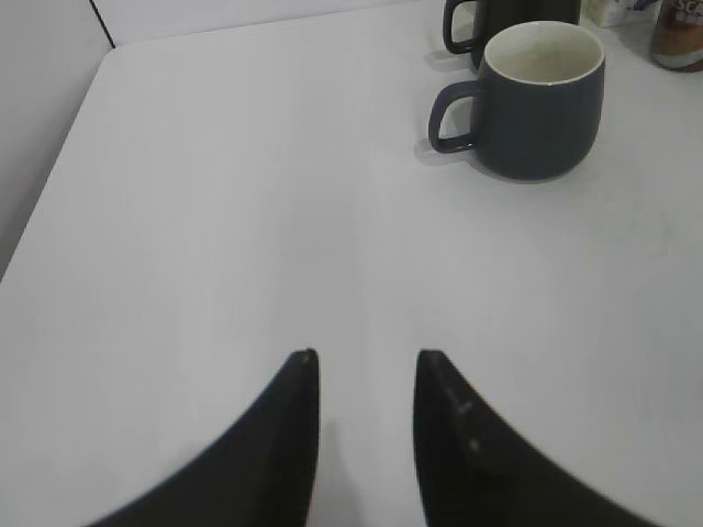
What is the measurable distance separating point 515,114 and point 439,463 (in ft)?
1.034

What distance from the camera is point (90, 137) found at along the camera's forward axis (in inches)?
19.79

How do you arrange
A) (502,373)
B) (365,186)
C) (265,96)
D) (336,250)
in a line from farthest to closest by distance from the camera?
(265,96) → (365,186) → (336,250) → (502,373)

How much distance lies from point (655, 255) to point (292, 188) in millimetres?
257

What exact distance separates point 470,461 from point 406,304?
266mm

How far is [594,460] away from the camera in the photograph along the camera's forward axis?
0.877 ft

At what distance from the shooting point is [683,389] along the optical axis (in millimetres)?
285

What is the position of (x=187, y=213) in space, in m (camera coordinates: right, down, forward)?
(-0.128, -0.025, 0.421)

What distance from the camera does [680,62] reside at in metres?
0.457

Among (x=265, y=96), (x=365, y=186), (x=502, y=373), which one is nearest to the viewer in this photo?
(x=502, y=373)

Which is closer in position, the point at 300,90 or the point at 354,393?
the point at 354,393

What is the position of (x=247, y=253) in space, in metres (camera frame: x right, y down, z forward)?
(-0.074, 0.006, 0.386)

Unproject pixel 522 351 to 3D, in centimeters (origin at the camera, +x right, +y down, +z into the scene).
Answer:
(9.7, 6.1, 31.0)

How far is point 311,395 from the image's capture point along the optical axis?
104 mm

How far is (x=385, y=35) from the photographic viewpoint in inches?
22.37

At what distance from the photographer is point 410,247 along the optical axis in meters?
0.371

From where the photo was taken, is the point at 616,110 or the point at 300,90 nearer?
the point at 616,110

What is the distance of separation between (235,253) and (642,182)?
29.2 centimetres

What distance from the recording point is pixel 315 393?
11.4 cm

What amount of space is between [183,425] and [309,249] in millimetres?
139

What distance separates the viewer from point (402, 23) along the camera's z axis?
0.579 meters

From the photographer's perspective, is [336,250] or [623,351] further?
[336,250]

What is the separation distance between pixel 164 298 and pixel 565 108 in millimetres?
291
